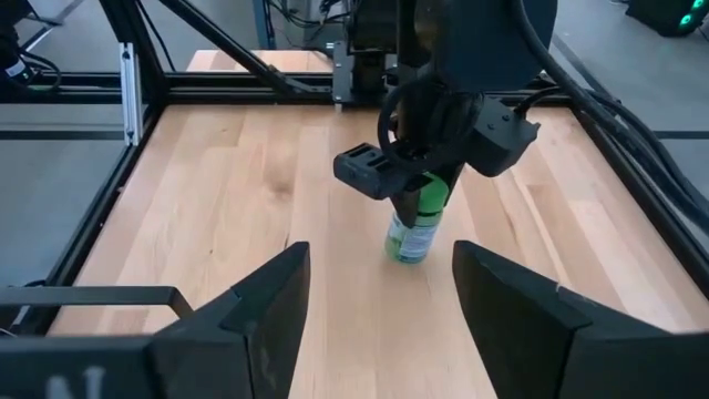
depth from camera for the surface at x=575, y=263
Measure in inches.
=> 17.0in
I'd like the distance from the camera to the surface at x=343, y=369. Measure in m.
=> 0.347m
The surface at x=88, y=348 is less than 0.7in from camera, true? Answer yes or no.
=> No
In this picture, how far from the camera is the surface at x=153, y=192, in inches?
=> 19.3in
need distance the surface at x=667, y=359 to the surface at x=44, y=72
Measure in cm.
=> 85.9cm
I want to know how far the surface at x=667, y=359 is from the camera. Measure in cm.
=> 4.1cm
